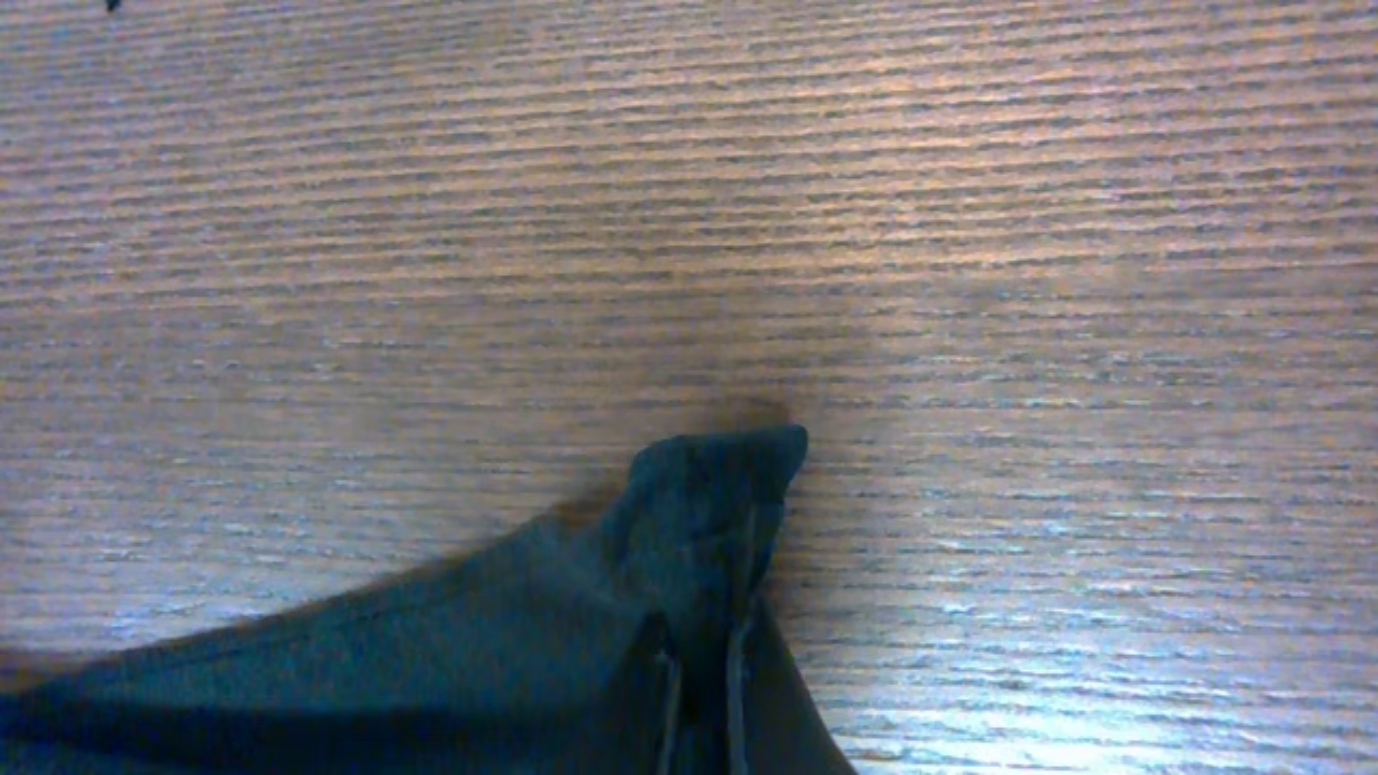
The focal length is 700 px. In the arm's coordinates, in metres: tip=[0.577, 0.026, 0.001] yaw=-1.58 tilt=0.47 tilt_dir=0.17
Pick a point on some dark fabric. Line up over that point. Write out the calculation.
Dark fabric: at (571, 655)
Going straight down, the gripper lands at: (682, 637)
Offset right in the image ≈ -0.017 m
Offset up in the image ≈ -0.004 m
Image right, in the arm's axes = (cos(yaw), sin(yaw)) = (cos(-1.58), sin(-1.58)) = (-0.009, -1.000)
Image up, in the arm's axes = (-sin(yaw), cos(yaw)) = (1.000, -0.009)
Move = offset right × image right + offset up × image up = -0.017 × (-0.009, -1.000) + (-0.004) × (1.000, -0.009) = (-0.004, 0.017) m
Goal = tip + move = (0.577, 0.026) + (-0.004, 0.017) = (0.573, 0.043) m
Distance to move = √((-0.004)² + 0.017²) = 0.017 m
Lined up before the move (within 0.02 m)? 0.017 < 0.02, so yes
